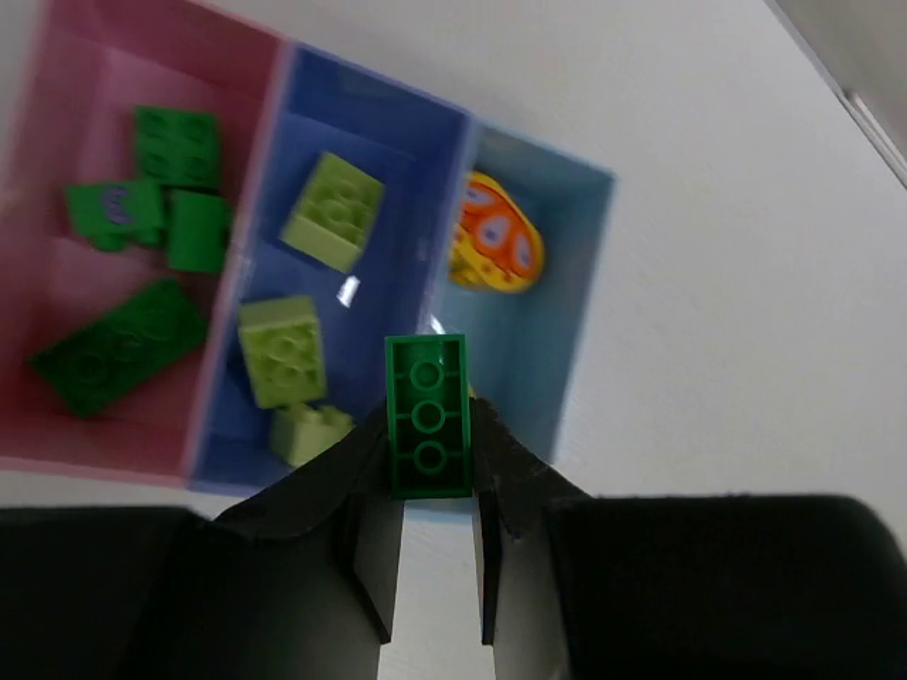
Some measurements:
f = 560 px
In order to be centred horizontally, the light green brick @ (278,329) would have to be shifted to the right.
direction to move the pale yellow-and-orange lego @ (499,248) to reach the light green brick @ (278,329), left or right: left
